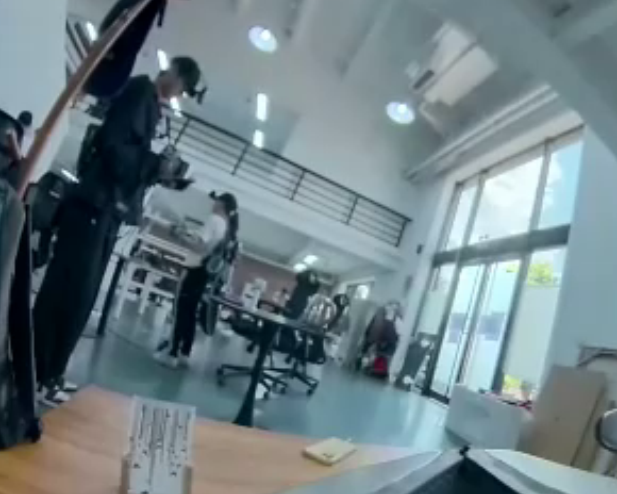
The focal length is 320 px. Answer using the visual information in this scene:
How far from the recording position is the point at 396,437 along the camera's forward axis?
2324 mm

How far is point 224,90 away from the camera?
575.8cm

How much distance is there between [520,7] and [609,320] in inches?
100.44

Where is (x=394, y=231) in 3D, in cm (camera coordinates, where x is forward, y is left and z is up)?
(615.3, -161.5, 33.1)

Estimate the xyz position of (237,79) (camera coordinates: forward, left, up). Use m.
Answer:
(5.699, 1.353, 2.811)

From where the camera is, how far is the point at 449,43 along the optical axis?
4.00 metres

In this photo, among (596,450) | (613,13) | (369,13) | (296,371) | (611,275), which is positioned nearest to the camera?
(613,13)

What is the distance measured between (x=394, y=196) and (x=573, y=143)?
3418 mm

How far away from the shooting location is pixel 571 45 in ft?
3.79

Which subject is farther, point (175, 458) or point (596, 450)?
point (596, 450)

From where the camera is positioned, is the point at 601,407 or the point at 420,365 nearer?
the point at 601,407

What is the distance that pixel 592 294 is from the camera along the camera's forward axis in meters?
2.14

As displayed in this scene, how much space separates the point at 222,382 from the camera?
9.256 feet

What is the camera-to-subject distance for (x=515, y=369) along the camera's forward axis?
2966 mm

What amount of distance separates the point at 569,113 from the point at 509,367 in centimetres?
351.8

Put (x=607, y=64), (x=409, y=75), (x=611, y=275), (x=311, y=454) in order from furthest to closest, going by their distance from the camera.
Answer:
(x=409, y=75)
(x=611, y=275)
(x=607, y=64)
(x=311, y=454)

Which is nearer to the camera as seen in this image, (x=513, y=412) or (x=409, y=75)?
(x=513, y=412)

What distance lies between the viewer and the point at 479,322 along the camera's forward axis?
390.3cm

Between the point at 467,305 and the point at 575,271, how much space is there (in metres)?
1.95

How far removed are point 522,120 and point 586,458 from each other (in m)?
4.59

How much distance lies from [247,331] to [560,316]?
3.02m

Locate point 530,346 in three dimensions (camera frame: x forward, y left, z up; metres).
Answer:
(2.890, -2.409, -1.114)

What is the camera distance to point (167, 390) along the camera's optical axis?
2.23m
